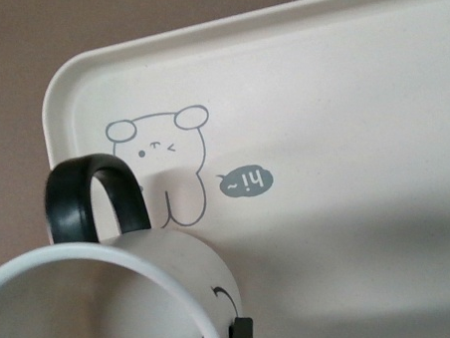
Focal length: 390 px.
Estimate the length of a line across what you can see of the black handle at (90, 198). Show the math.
Actual size: about 3.7 cm
Opposite edges: (46, 210), (138, 186)
Size in the image = sqrt((138 - 46)^2 + (210 - 186)^2) = 95 px
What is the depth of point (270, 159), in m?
0.198
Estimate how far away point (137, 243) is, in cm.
13.9
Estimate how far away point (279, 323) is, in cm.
20.3
